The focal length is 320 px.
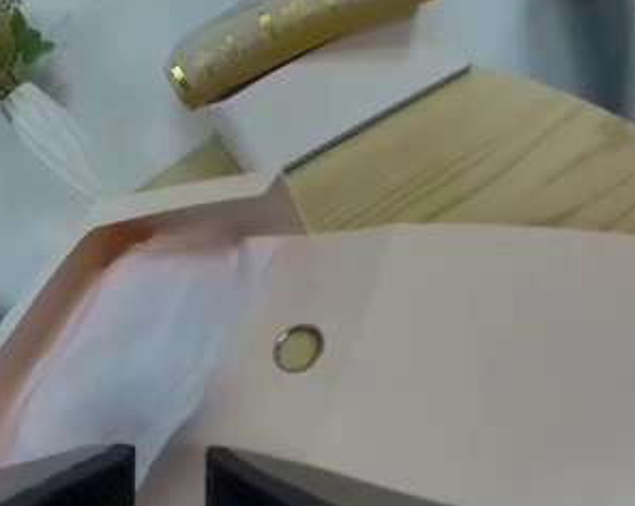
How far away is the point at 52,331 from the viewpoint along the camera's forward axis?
217mm

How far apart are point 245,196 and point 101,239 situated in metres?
0.169

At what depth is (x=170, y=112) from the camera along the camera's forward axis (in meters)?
0.411

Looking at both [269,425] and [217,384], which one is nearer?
[269,425]

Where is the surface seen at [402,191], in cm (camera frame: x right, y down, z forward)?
(6.1, -4.3, 24.7)

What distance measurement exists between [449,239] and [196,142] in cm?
38.9

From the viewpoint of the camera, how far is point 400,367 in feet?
0.492

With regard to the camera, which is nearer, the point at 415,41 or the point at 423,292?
the point at 423,292

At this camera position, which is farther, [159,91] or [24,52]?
[159,91]

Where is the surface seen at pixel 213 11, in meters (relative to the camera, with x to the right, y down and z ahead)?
(-0.105, -0.320, 0.369)

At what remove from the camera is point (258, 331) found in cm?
18.8

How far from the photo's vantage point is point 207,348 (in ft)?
0.616

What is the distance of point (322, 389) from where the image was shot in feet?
0.501

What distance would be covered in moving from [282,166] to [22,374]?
31.0cm

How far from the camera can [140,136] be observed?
40.8 centimetres

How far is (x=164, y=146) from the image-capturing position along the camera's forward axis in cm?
43.2

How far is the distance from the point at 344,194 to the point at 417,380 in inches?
6.22
